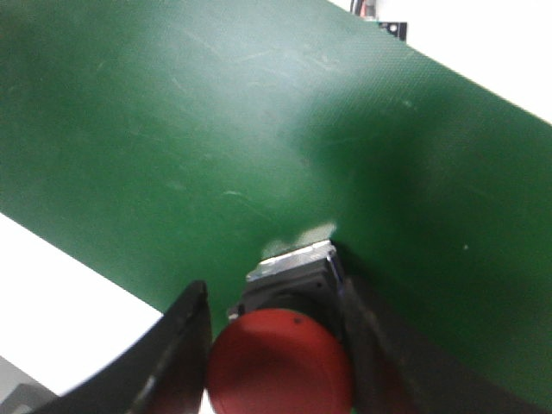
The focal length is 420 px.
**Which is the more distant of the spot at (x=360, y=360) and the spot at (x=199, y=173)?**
spot at (x=199, y=173)

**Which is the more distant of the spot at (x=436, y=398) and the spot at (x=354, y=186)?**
spot at (x=354, y=186)

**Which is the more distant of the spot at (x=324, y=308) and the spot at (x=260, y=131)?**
spot at (x=260, y=131)

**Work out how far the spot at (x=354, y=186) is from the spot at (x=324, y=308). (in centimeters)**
6.1

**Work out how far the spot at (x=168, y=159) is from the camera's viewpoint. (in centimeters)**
18.1

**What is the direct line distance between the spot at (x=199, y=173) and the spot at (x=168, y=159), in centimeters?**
1.5

